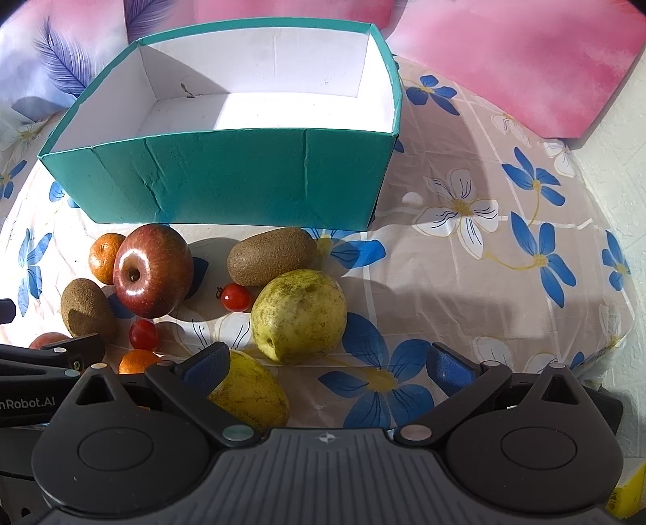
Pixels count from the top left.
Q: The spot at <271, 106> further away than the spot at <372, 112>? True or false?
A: true
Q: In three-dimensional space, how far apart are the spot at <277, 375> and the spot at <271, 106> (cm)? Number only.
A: 28.9
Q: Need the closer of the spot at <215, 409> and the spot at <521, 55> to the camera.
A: spot at <215, 409>
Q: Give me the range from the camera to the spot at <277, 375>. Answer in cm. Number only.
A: 20.5
